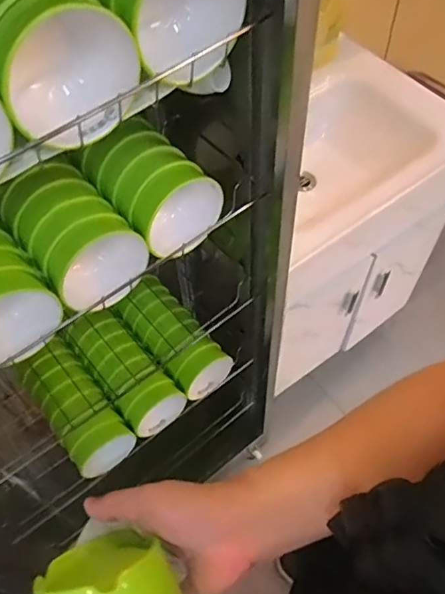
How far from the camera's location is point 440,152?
1.220 meters

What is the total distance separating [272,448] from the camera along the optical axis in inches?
58.70

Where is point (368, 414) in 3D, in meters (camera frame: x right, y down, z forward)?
(0.114, 0.091, 0.408)

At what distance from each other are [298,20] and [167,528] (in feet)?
1.402

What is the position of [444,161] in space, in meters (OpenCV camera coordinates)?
(0.515, -0.313, 1.233)

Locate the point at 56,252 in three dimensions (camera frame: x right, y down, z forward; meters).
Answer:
(-0.177, -0.047, 0.574)

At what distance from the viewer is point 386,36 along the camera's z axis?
1.615m

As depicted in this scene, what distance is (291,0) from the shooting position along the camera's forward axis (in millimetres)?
447

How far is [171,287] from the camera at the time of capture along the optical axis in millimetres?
1182

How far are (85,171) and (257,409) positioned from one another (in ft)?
2.644

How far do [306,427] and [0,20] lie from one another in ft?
4.574

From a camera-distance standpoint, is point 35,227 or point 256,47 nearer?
point 256,47

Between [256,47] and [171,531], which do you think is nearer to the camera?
[171,531]

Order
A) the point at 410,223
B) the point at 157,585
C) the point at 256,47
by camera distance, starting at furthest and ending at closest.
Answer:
1. the point at 410,223
2. the point at 256,47
3. the point at 157,585

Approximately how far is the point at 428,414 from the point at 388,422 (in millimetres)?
30

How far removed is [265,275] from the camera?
2.829 ft

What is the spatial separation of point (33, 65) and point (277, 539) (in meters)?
0.418

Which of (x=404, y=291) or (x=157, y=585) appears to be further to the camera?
(x=404, y=291)

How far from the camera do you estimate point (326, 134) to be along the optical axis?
51.04 inches

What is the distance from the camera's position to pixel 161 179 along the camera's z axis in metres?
0.615

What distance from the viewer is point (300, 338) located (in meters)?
1.389

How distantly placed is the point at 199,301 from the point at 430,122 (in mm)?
647

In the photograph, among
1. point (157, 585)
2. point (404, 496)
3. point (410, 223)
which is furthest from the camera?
point (410, 223)
